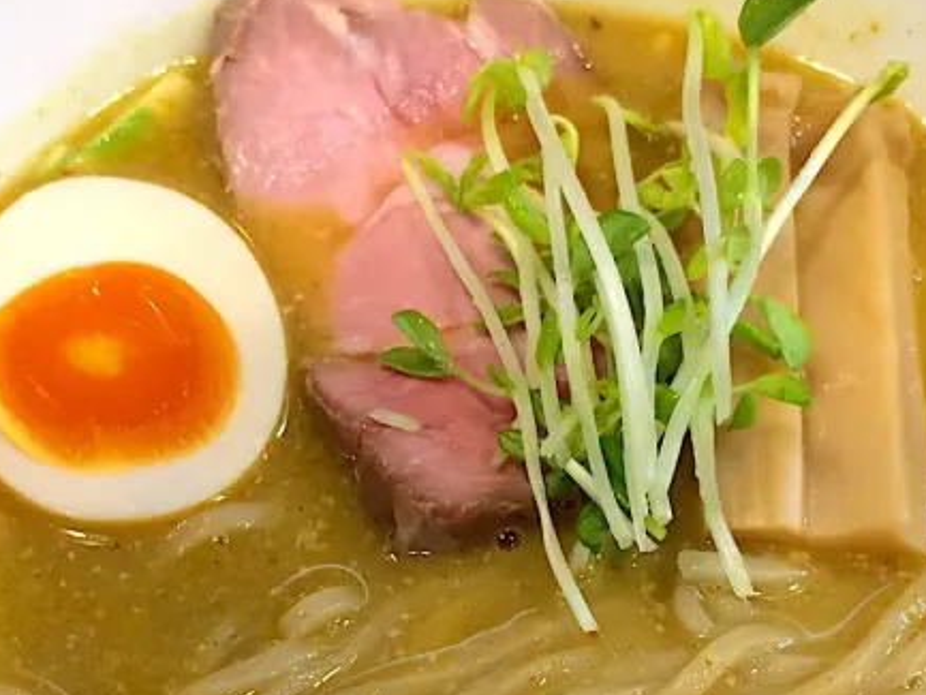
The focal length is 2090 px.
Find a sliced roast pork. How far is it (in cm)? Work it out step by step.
Pixel: (351, 82)
Edge pixels: (219, 125), (557, 18)
Size in the image = √((557 - 219)² + (125 - 18)²) = 355 px
Actual size ≈ 4.8 cm
Distance from the camera = focal length × actual size / size in the image = 2090 × 4.8 / 355 = 28.3 cm
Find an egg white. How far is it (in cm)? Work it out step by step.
Pixel: (103, 240)
Edge pixels: (9, 206), (232, 484)
Size in the image = √((232 - 9)² + (484 - 206)²) = 356 px
Actual size ≈ 4.6 cm
Distance from the camera = focal length × actual size / size in the image = 2090 × 4.6 / 356 = 27.0 cm
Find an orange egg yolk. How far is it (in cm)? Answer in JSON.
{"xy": [107, 366], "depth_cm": 26.5}
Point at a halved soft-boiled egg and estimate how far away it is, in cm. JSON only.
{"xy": [112, 351], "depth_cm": 26.6}
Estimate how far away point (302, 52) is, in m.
0.282
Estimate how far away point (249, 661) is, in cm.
25.2
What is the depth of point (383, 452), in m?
0.257
